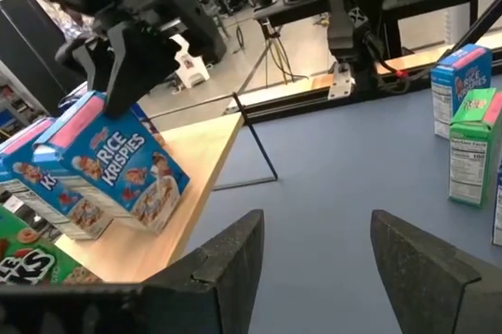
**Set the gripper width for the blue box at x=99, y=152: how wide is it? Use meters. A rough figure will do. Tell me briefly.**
The blue box at x=99, y=152 is approximately 0.08 meters in width.

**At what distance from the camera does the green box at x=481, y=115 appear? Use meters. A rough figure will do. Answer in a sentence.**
Seen from the camera, the green box at x=481, y=115 lies at a depth of 0.30 meters.

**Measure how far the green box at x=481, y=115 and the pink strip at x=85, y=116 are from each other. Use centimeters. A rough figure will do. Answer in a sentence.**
The actual distance between the green box at x=481, y=115 and the pink strip at x=85, y=116 is close to 37 centimeters.

